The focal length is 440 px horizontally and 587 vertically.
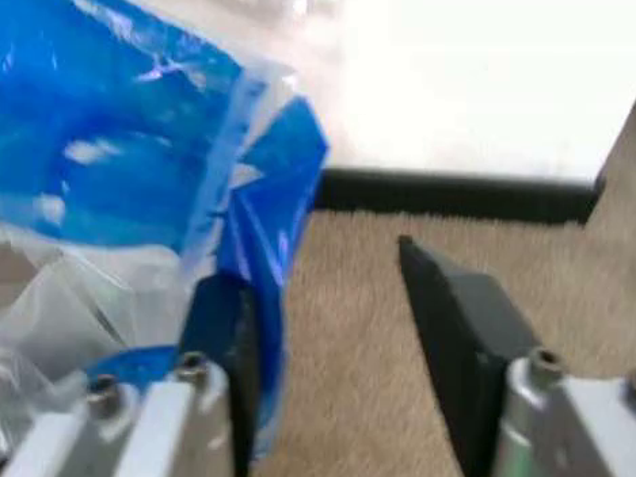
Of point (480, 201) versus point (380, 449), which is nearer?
point (380, 449)

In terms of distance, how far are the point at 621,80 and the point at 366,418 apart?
0.387 meters

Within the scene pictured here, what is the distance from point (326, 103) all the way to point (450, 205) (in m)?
0.197

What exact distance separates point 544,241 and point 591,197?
7.2 cm

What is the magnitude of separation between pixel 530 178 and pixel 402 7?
0.247 m

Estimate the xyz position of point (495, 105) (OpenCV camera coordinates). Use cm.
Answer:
(19.7, -11.1, 51.0)

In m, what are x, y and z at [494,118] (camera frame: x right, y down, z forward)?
(0.200, -0.102, 0.520)

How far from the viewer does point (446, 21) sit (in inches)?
17.95

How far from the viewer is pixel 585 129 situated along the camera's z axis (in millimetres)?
533

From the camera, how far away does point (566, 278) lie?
1.805 feet

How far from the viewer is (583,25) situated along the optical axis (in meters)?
0.464

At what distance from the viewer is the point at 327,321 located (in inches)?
19.35

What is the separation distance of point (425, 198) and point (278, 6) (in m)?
0.279

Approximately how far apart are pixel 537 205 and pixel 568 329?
5.26 inches

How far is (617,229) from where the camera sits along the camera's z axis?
0.604m

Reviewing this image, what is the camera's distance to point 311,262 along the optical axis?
534 mm

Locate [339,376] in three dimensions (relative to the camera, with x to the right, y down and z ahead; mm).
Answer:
(22, 107, 453)

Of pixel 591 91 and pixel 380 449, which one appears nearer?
pixel 380 449

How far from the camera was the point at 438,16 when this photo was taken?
0.453 meters

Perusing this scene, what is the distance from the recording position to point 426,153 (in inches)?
21.38

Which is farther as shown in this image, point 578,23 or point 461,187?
point 461,187
